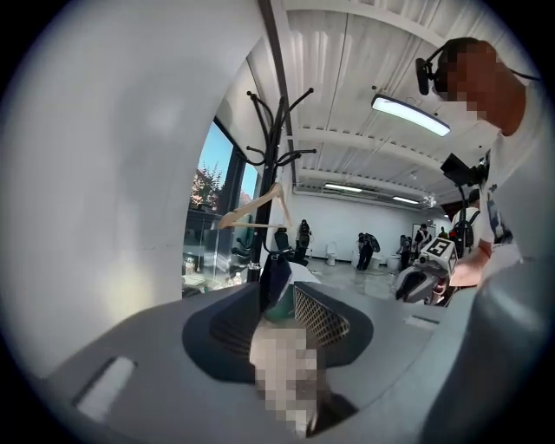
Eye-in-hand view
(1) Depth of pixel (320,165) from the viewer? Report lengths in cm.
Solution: 300.2 centimeters.
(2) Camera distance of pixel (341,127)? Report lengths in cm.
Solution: 170.1 centimeters.
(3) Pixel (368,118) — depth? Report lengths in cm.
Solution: 134.1 centimeters.
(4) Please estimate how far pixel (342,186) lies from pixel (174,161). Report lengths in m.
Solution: 4.039 meters.
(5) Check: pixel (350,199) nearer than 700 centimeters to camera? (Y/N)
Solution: Y.
